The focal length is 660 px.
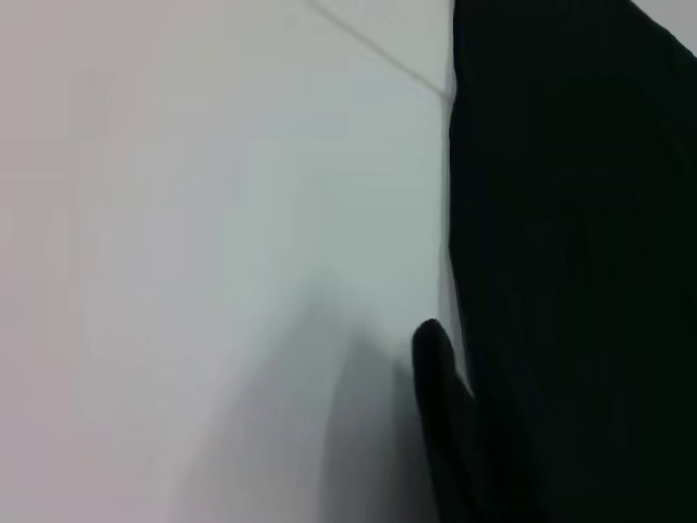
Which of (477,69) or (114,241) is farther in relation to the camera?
(477,69)

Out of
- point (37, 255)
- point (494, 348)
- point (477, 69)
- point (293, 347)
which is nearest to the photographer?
point (37, 255)

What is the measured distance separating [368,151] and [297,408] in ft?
0.43

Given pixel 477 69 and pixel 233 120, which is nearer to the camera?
pixel 233 120

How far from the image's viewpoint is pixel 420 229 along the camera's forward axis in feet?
1.02

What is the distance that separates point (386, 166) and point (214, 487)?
169 mm

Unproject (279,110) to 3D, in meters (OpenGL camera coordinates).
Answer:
(-0.027, 0.067, -0.287)

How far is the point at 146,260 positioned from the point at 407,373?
0.11 metres

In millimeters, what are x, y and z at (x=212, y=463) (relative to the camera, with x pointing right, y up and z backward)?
(-40, -62, -209)

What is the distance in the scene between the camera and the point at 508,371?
29.5 cm

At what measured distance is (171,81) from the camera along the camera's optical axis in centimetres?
25.8

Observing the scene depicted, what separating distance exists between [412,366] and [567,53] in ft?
0.96

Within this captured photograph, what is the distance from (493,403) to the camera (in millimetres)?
285

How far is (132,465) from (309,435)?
0.06 meters

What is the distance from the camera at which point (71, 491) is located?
0.594ft

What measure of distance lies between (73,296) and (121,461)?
51mm

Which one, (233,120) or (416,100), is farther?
(416,100)

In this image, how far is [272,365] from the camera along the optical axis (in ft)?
0.77

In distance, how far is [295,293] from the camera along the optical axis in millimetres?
253

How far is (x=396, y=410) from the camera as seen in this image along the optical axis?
10.25 inches

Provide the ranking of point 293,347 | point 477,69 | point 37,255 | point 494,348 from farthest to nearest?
point 477,69 → point 494,348 → point 293,347 → point 37,255

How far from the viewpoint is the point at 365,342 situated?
0.868 feet

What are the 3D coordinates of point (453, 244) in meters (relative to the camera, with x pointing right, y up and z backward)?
(0.054, 0.010, -0.318)
